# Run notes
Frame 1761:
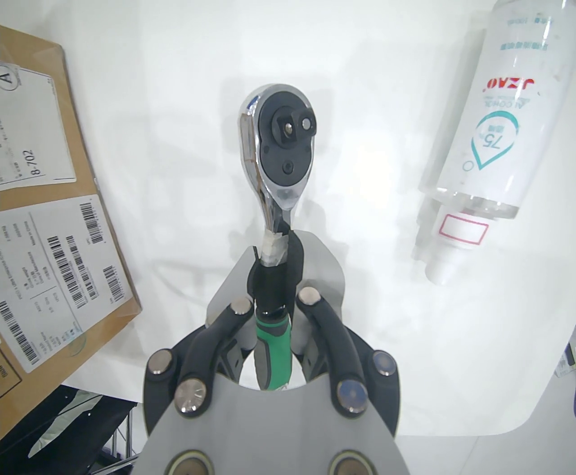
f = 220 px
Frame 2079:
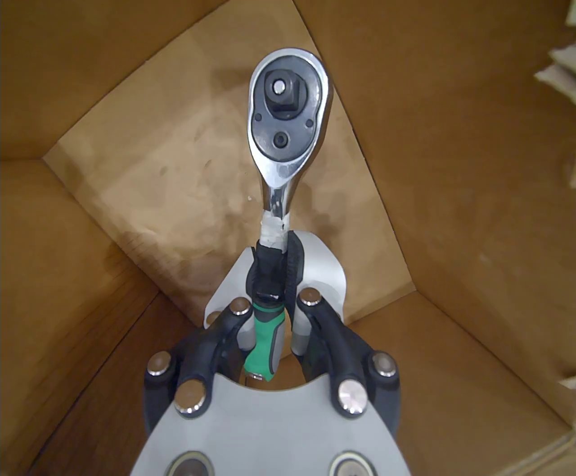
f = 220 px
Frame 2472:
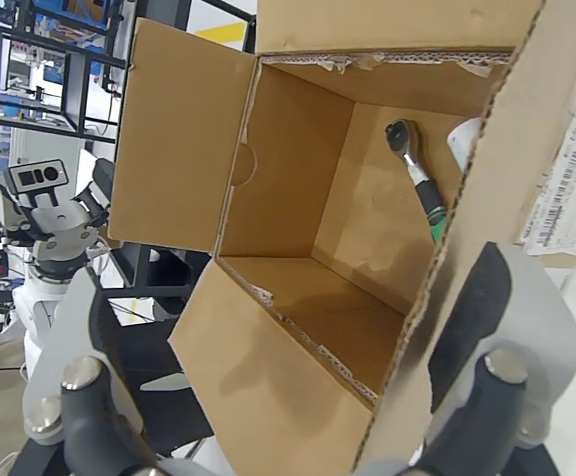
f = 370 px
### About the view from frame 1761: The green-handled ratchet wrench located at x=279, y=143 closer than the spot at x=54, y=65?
Yes

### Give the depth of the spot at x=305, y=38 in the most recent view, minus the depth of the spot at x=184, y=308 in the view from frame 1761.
9.7 cm

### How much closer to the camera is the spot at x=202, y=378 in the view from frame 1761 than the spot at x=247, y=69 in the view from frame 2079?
8.5 cm

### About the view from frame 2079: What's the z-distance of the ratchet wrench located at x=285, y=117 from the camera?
Roughly 8.6 cm

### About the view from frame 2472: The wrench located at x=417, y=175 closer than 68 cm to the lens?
Yes

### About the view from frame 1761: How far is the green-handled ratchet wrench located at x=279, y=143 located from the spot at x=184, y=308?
Roughly 18.6 cm

